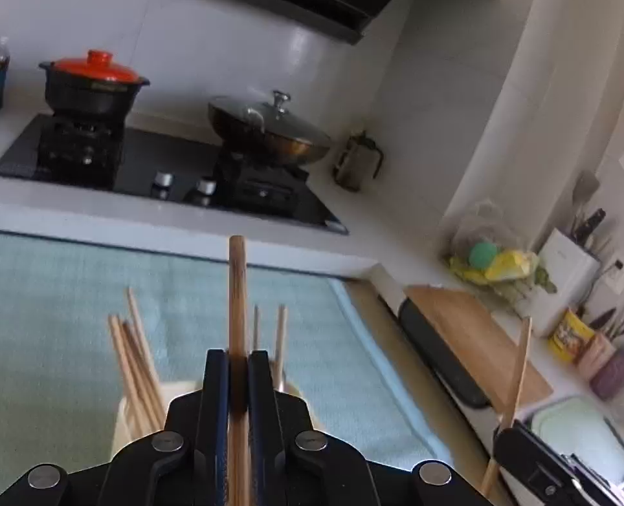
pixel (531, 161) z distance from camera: 96 cm
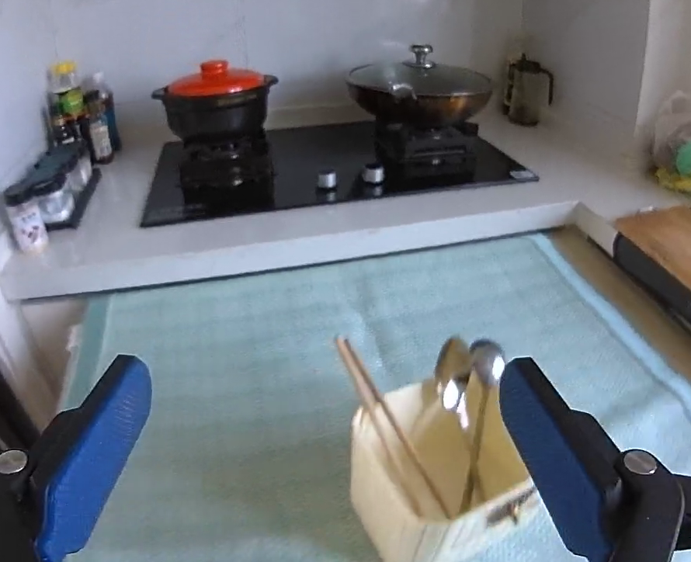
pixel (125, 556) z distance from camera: 36 cm
